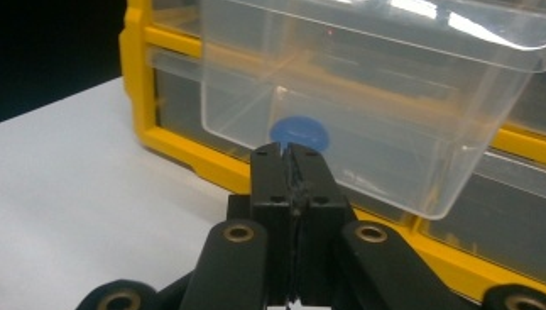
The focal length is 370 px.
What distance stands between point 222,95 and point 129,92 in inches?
7.41

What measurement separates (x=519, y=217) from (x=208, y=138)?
23.1 centimetres

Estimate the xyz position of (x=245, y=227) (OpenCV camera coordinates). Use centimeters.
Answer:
(-0.6, 1.5, 7.4)

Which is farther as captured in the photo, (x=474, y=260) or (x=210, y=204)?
(x=210, y=204)

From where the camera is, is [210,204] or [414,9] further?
[210,204]

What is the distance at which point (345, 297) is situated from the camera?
0.243 ft

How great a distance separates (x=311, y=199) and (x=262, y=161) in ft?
0.092

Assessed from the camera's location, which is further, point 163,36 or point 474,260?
point 163,36

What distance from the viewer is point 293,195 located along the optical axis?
89mm

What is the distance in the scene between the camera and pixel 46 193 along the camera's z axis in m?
0.284

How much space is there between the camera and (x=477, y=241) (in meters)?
0.253

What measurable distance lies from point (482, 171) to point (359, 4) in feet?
0.486

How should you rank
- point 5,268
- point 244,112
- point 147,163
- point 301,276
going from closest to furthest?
point 301,276 → point 244,112 → point 5,268 → point 147,163

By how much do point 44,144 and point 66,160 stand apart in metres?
0.037

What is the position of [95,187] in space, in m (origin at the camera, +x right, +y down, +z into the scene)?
(-0.150, 0.027, 0.299)

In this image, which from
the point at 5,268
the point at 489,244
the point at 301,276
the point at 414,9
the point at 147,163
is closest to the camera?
the point at 301,276

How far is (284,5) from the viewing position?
129 millimetres

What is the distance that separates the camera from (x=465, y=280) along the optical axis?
255mm

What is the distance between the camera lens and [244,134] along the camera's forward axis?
175 mm

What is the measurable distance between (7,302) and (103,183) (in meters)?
0.117

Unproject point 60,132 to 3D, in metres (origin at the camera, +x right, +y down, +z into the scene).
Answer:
(-0.216, -0.022, 0.356)

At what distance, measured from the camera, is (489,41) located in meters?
0.107

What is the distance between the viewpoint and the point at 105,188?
0.299 metres
